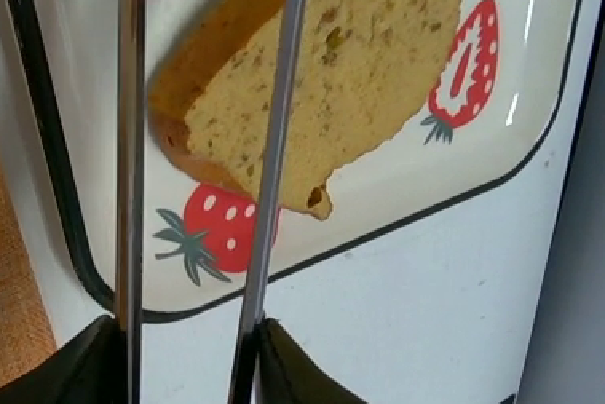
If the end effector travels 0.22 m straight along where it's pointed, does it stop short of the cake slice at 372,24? No.
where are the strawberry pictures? they're printed on the white dish, around the slice of bread or cake.
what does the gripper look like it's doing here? it seems to be reaching over the plate to pick up the slice of bread or cake.
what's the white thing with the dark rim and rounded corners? a plate or tray
